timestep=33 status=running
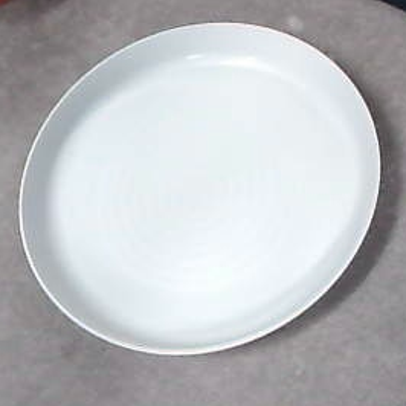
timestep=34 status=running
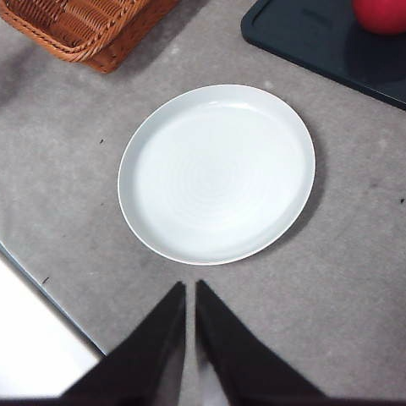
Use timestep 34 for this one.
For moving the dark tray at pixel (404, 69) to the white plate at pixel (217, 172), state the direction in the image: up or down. Down
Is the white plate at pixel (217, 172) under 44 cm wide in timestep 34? Yes
